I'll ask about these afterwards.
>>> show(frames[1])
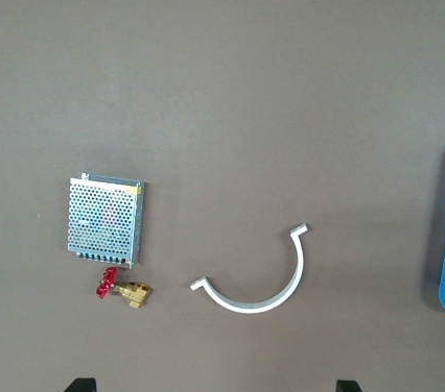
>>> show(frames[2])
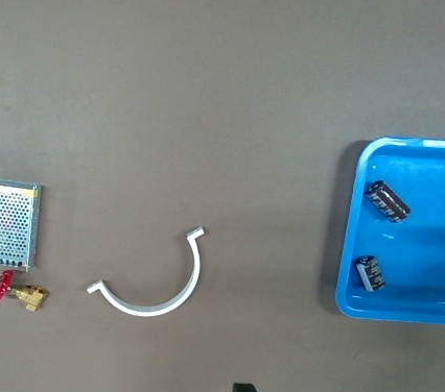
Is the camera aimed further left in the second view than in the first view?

no

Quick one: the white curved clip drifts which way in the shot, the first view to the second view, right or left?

left

